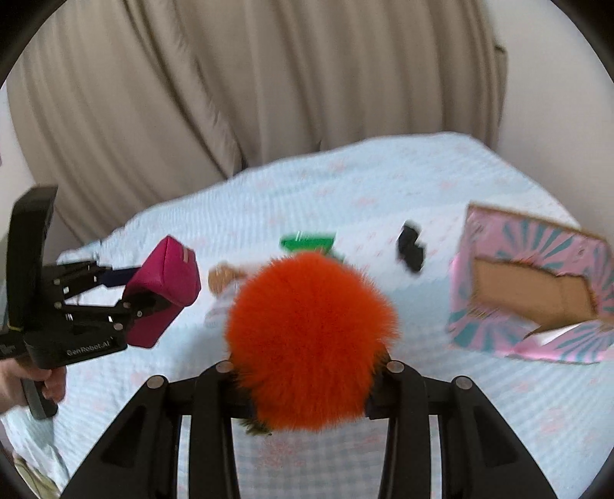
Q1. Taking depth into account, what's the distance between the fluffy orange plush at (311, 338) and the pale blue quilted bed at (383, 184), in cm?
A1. 51.0 cm.

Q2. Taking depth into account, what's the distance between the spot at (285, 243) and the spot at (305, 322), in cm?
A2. 25.3 cm.

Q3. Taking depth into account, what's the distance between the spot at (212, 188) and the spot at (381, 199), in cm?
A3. 50.9 cm.

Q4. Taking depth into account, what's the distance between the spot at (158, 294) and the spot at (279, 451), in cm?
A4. 22.2 cm.

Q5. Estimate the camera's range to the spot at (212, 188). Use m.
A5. 0.677 m.

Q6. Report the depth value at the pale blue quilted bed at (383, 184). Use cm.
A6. 50.9 cm.

